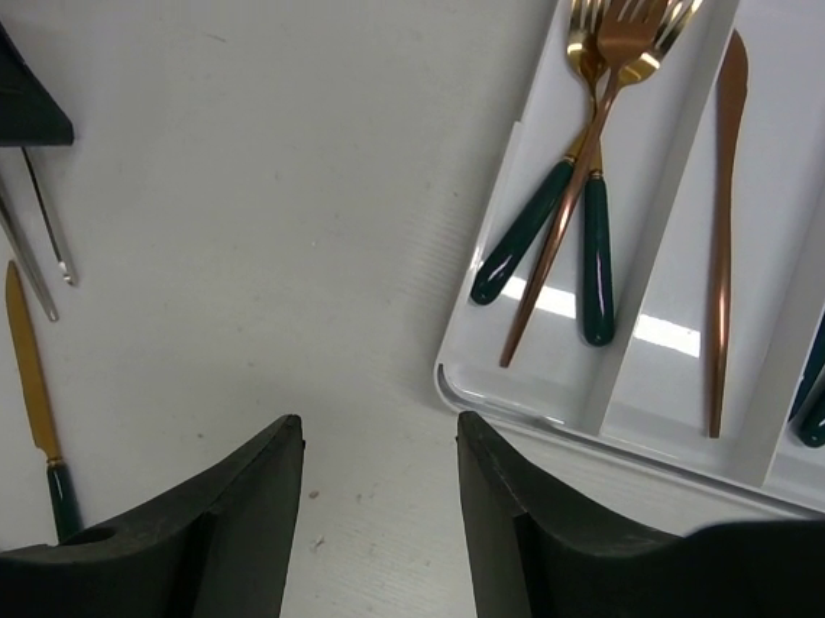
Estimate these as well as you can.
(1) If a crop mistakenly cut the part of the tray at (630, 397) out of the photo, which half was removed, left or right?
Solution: right
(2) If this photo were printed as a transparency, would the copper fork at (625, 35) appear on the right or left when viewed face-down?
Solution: left
